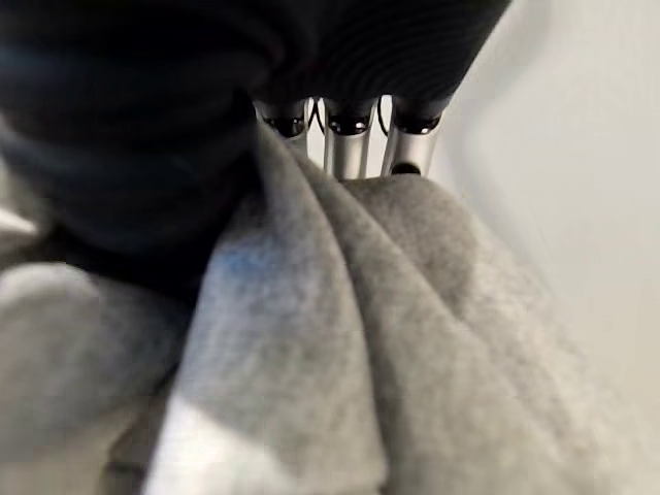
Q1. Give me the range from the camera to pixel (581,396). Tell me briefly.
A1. It's 6.4 cm away.

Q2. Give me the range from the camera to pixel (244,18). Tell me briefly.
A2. It's 4.6 cm away.

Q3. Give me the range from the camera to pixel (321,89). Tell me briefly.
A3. It's 7.9 cm away.

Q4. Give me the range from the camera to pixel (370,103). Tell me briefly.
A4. It's 11.1 cm away.

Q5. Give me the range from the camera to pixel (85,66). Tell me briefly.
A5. It's 4.4 cm away.

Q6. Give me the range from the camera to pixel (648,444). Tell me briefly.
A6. It's 6.3 cm away.

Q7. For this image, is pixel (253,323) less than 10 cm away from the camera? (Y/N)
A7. Y

